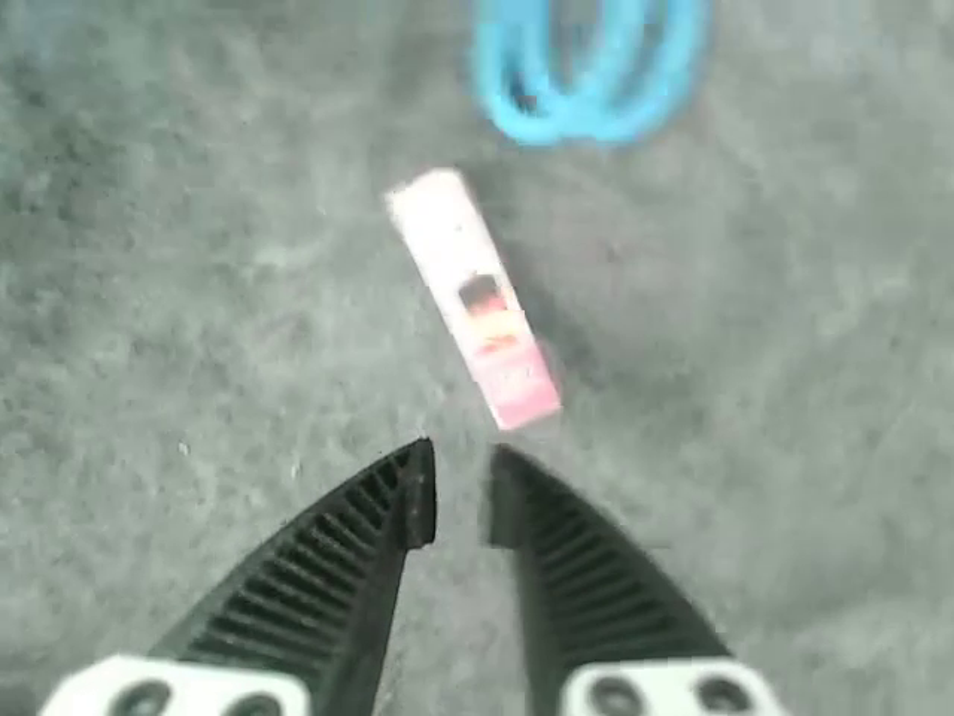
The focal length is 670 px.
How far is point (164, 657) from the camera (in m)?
0.079
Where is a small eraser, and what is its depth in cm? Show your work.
Pixel: (474, 319)
Opposite edges: (417, 178), (537, 418)
Size in the image = sqrt((537 - 417)**2 + (418 - 178)**2) = 268 px
Real size ~ 6.6 cm
Distance = focal length * real size / size in the image = 670 * 6.6 / 268 = 16.5 cm
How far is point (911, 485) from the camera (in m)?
0.185
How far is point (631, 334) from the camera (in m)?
0.170
